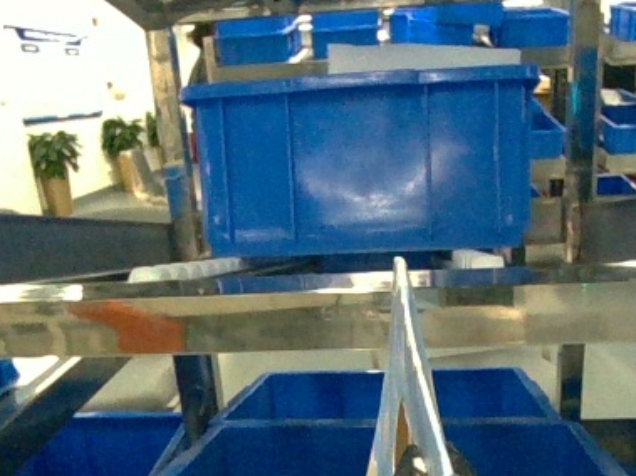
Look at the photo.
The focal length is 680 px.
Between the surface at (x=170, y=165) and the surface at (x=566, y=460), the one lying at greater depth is the surface at (x=170, y=165).
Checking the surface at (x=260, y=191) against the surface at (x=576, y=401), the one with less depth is the surface at (x=260, y=191).
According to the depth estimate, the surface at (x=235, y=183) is 704 millimeters from the camera.
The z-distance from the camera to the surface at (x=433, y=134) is 666 millimeters.
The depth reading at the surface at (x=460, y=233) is 671 millimeters.
